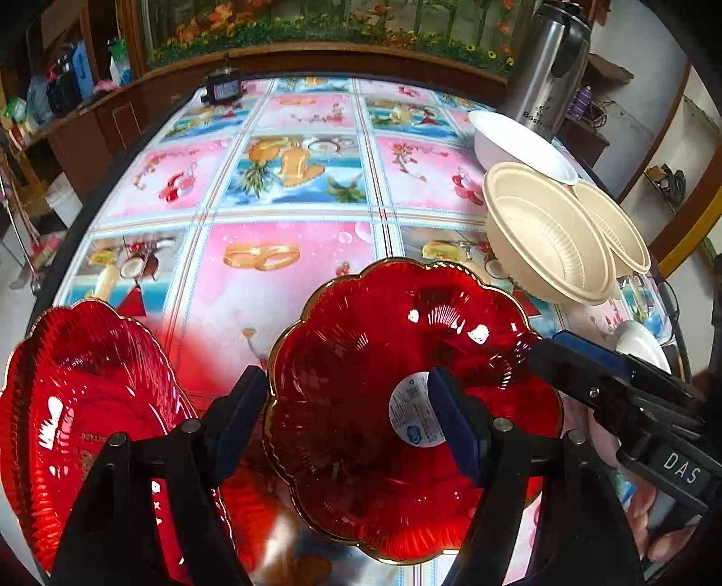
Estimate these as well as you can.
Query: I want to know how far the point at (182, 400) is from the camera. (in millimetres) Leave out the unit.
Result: 97
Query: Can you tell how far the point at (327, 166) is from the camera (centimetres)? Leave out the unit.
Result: 24.5
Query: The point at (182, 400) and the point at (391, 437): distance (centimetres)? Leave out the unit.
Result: 10.4
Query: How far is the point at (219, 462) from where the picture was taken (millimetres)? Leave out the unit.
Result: 64
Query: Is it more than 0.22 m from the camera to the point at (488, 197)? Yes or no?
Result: No
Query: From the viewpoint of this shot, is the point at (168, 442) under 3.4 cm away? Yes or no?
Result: No
